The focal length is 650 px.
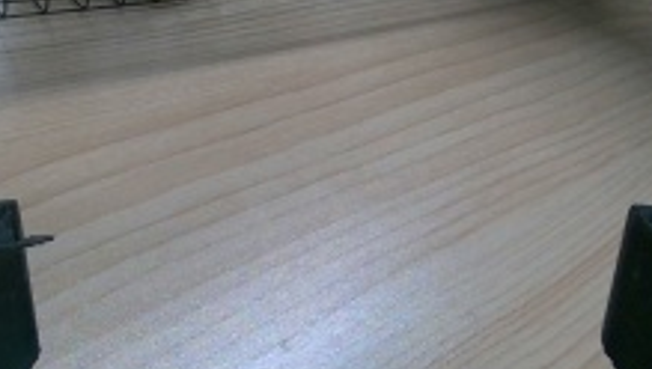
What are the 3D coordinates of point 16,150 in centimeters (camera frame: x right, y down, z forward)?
(-8.5, -0.9, 17.3)

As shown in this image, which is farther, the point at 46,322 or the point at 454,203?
the point at 454,203

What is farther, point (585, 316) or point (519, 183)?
point (519, 183)

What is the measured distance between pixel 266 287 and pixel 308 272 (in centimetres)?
1.3

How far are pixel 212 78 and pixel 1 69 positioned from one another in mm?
65

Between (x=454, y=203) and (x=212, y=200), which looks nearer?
(x=212, y=200)

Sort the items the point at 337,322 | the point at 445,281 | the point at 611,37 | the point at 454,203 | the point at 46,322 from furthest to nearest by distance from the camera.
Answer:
the point at 611,37 → the point at 454,203 → the point at 445,281 → the point at 337,322 → the point at 46,322

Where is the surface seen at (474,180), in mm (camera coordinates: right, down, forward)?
(49, -1, 221)

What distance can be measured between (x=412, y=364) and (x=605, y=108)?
0.548ft

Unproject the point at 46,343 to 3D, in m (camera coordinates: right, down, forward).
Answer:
(-0.063, 0.035, 0.138)

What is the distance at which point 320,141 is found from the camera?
211mm

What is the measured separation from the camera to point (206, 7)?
0.801ft

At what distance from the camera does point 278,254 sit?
0.175m

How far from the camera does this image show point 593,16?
0.337m

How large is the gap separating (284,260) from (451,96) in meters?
0.110

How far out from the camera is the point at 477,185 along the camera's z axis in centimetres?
21.9

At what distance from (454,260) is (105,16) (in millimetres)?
142

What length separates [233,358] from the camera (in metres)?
0.149

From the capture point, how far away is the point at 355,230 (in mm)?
189

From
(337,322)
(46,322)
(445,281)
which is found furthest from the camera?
(445,281)

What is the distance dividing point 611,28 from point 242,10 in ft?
0.624

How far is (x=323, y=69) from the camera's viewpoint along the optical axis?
238 millimetres

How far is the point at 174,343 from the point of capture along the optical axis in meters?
0.147
